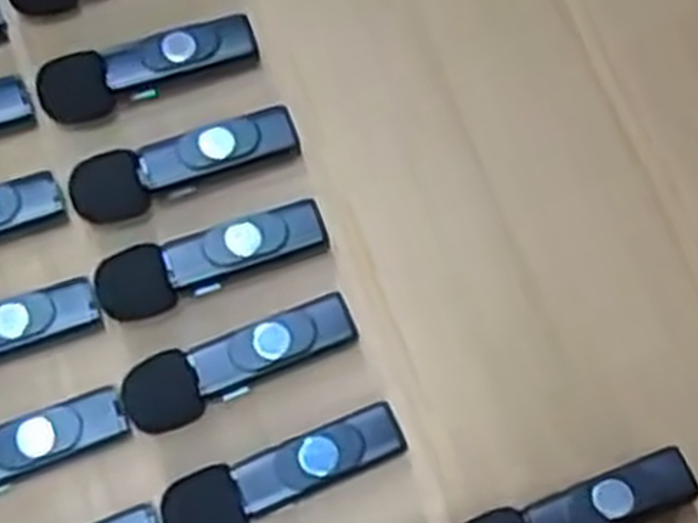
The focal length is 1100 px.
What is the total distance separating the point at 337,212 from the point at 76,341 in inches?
3.24

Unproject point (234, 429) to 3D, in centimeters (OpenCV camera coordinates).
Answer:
(-3.1, 4.6, 30.2)

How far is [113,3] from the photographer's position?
35.0 centimetres

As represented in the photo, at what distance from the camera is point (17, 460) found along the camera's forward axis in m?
0.29

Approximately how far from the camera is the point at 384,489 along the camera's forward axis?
0.30 metres

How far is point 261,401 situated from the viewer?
305 mm

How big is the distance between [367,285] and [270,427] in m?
0.05

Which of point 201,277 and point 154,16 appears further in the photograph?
point 154,16

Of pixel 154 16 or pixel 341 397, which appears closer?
pixel 341 397

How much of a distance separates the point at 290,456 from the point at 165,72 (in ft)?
0.39

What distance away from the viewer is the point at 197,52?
1.077 ft

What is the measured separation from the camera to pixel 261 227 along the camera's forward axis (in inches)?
12.08

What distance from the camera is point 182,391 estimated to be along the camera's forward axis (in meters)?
0.30

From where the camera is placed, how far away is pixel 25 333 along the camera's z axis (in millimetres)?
302

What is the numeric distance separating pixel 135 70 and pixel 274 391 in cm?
10.5

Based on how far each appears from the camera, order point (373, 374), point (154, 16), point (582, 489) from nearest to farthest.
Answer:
1. point (582, 489)
2. point (373, 374)
3. point (154, 16)

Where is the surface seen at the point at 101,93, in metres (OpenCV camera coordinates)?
(-0.073, -0.050, 0.330)

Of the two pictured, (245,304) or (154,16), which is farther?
(154,16)

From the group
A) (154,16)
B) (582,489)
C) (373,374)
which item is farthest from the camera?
(154,16)

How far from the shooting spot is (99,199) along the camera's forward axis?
317mm

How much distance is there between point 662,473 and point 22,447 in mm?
166

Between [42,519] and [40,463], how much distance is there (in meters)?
0.02

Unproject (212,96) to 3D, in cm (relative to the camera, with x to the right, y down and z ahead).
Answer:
(-4.1, -5.0, 33.9)
